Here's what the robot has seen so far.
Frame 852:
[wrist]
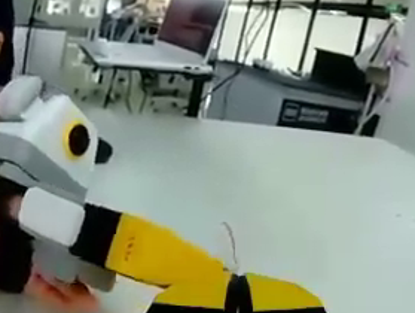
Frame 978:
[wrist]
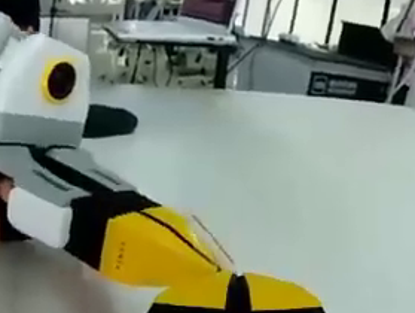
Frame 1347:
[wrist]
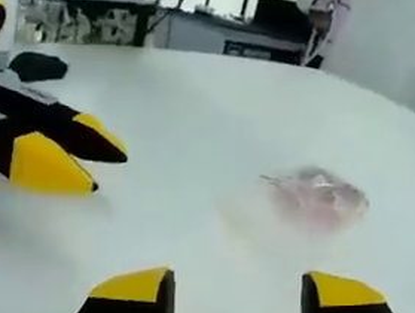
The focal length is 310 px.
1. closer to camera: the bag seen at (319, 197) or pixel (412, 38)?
Should be the bag seen at (319, 197).
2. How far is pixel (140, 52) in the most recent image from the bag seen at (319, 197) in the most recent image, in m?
Straight line: 0.62 m.
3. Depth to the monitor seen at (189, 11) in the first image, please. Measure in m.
Depth: 0.75 m.
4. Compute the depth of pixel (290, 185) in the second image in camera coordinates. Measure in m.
I'd say 0.38 m.
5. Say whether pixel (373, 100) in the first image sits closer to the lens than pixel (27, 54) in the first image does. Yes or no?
Yes
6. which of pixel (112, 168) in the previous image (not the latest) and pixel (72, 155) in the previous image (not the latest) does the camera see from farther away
Pixel (112, 168) in the previous image (not the latest) is the more distant one.
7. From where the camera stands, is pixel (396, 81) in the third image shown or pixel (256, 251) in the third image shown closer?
Pixel (256, 251) in the third image shown.
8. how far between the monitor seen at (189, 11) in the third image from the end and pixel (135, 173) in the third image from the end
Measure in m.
They're about 0.51 m apart.
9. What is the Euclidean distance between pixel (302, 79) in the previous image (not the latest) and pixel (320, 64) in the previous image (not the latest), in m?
That's roughly 0.17 m.
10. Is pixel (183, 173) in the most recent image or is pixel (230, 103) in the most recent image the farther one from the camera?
Pixel (230, 103) in the most recent image.
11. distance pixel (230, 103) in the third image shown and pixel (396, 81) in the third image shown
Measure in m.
2.46 m or so.
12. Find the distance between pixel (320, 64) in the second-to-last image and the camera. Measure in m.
Approximately 2.05 m.
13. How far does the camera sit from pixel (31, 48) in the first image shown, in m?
Close to 3.05 m.
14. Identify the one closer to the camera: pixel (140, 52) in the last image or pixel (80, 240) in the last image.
Pixel (80, 240) in the last image is closer.
